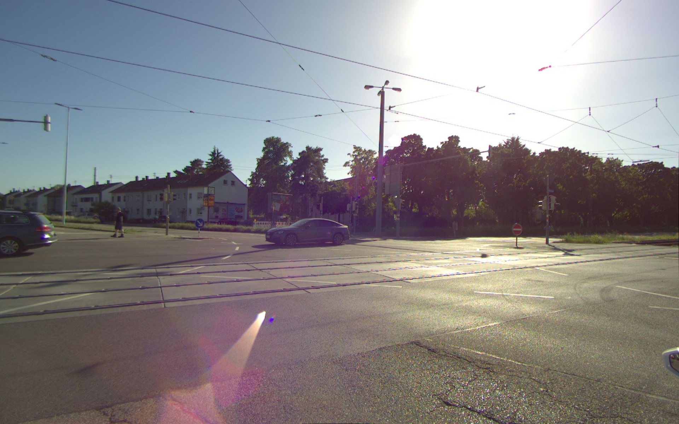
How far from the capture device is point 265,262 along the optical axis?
10.7 metres

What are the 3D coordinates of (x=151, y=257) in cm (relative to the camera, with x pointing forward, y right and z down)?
(1116, -612, 133)

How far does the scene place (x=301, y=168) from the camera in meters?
67.7

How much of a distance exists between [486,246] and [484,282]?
10.2 m

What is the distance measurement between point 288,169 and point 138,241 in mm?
55506

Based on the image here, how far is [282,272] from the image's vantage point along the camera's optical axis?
887cm

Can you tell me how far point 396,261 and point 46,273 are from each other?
363 inches

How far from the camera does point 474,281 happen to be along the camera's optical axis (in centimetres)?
787

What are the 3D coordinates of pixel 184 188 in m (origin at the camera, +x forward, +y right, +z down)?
(65.23, -29.64, -4.74)

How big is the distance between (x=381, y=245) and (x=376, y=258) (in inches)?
178

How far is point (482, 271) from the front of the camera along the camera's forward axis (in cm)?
947

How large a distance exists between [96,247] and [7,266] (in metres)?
4.48

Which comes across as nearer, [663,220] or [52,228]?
[52,228]

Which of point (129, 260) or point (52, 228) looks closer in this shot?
point (129, 260)

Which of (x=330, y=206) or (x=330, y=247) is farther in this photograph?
(x=330, y=206)

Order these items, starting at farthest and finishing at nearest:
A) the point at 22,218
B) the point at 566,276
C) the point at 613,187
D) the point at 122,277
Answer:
the point at 613,187, the point at 22,218, the point at 566,276, the point at 122,277

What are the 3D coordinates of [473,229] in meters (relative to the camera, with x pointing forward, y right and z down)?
(39.45, 14.91, 1.64)

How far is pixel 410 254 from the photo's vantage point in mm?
13417

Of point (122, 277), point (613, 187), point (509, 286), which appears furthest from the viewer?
point (613, 187)

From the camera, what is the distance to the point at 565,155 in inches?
1992

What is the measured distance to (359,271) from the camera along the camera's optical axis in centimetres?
906

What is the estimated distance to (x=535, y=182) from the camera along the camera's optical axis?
52.6 m

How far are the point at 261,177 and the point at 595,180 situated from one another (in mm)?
63785
